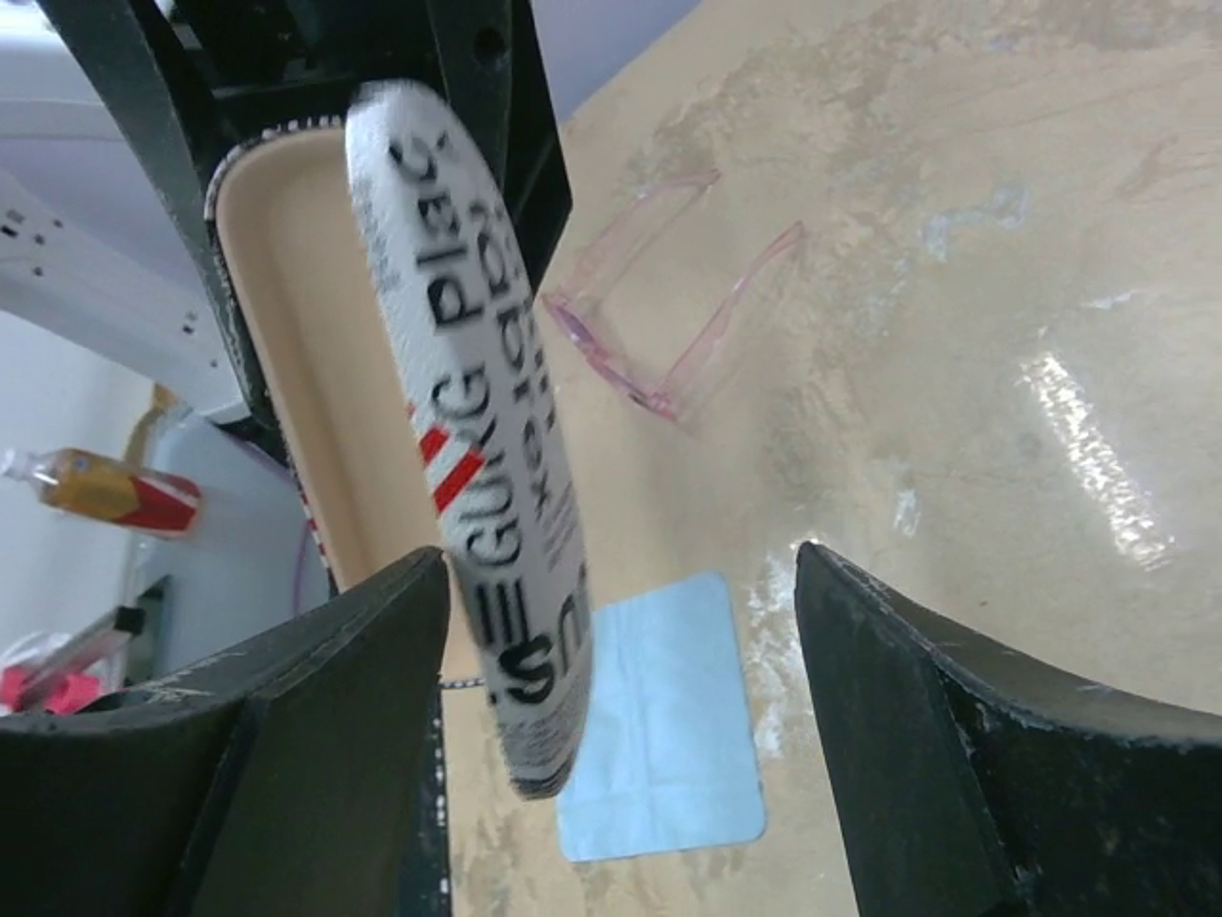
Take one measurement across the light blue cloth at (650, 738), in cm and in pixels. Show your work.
Real span ~ 13.9 cm
Opposite edges: (632, 598), (665, 850)
Span in pixels = sqrt((665 - 632)**2 + (850 - 598)**2) = 254 px
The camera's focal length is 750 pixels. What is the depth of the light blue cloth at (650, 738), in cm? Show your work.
Depth = focal length * real span / span in pixels = 750 * 13.9 / 254 = 41.0 cm
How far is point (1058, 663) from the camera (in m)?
0.312
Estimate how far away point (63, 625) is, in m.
1.119
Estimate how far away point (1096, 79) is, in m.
0.388
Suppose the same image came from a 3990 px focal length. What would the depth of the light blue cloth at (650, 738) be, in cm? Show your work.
Depth = focal length * real span / span in pixels = 3990 * 13.9 / 254 = 218.4 cm
